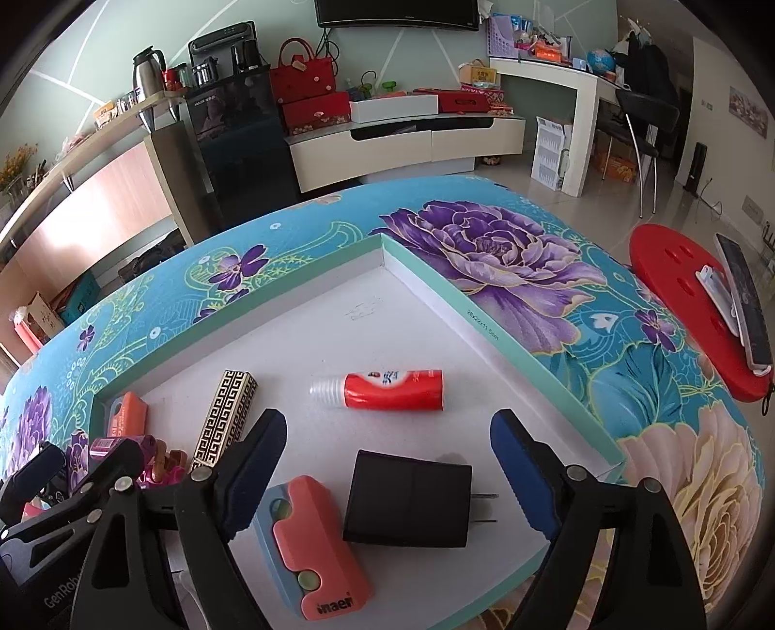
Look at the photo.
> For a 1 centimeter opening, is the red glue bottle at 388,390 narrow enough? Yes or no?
No.
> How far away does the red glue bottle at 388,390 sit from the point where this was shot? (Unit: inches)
5.9
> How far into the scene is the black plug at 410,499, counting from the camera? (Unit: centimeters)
10.8
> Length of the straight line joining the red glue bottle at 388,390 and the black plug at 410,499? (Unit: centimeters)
5.8
